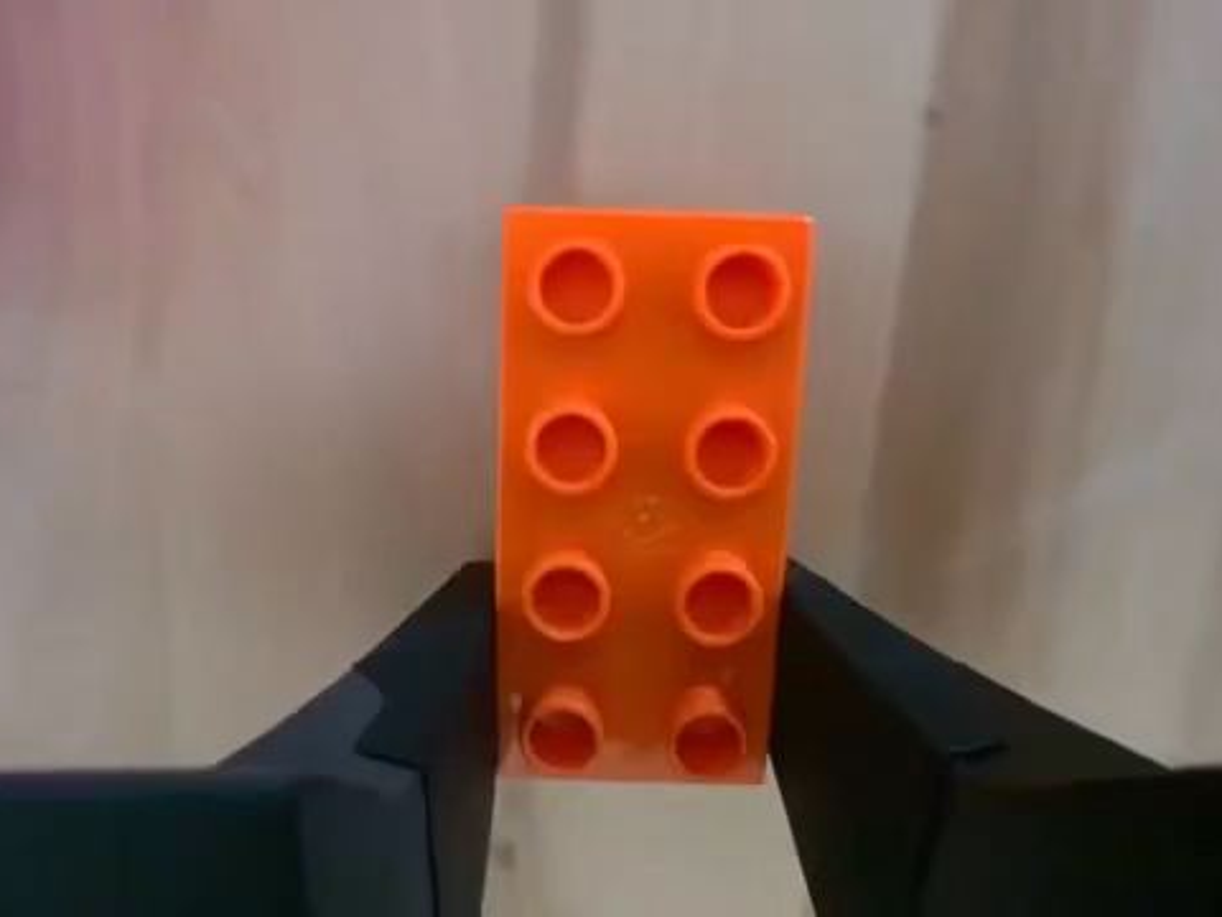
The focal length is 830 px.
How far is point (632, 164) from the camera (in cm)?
10.7
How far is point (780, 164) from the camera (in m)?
0.106
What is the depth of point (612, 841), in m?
0.126
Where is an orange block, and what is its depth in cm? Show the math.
Position in the image: (655, 485)
Edge pixels: (641, 779), (659, 211)
Size in the image = sqrt((659 - 641)^2 + (779 - 211)^2) = 568 px
Real size: about 6.4 cm
Depth = focal length * real size / size in the image = 830 * 6.4 / 568 = 9.4 cm
